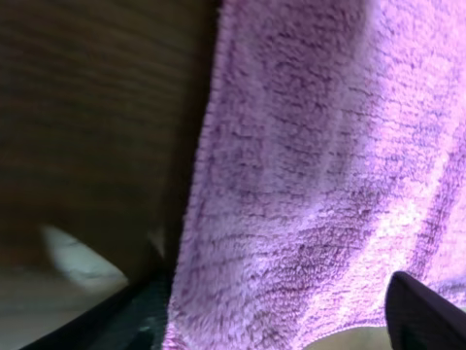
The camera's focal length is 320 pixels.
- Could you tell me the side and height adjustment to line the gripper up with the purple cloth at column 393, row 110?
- 4.6cm to the right and 4.2cm up
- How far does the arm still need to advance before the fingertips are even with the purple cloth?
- 4.8cm
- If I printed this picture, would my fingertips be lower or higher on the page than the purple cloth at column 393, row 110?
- lower
